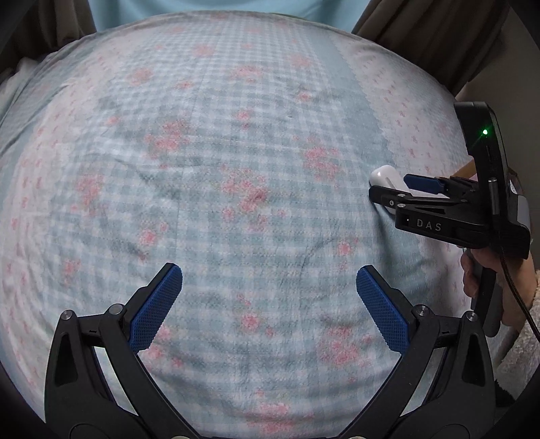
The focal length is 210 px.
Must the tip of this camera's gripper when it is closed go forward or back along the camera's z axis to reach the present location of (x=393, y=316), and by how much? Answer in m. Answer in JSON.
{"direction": "back", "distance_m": 0.064}

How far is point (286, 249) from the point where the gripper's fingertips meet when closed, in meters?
0.043

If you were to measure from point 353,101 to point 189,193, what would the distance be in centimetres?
27.5

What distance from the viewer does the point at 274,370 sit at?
0.126 metres

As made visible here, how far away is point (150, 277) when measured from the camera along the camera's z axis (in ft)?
0.458

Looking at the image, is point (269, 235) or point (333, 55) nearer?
point (269, 235)

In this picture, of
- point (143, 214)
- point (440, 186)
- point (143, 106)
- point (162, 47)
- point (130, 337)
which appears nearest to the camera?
point (130, 337)

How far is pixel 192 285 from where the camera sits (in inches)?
5.71

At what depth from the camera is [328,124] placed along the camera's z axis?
0.245 metres

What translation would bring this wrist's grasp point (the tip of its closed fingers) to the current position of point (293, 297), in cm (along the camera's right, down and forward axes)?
(1.9, 3.8, 2.6)

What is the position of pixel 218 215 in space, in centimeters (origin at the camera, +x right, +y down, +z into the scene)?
(-4.4, 0.7, 17.2)

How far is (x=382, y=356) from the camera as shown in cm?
14.0

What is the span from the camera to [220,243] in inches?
6.43

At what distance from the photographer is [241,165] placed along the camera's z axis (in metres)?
0.195

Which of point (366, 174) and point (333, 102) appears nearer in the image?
point (366, 174)

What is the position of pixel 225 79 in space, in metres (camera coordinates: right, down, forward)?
(-0.061, -0.174, 0.243)

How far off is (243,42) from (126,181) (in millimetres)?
325

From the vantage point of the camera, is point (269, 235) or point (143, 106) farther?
point (143, 106)

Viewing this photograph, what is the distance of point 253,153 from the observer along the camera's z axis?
0.667 feet

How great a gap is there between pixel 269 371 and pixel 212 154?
0.201 metres

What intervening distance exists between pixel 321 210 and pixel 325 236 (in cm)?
2.5

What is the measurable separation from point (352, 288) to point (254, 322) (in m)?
0.092

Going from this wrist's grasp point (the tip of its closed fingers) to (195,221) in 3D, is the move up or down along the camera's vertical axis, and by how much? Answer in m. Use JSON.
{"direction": "up", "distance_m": 0.022}

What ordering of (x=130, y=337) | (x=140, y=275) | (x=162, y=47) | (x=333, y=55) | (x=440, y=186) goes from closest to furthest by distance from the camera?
(x=130, y=337)
(x=140, y=275)
(x=440, y=186)
(x=162, y=47)
(x=333, y=55)

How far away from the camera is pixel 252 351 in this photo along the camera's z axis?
131mm

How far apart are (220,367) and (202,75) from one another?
33.6 cm

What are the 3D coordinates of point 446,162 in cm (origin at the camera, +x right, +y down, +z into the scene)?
(33.1, -8.3, 28.1)
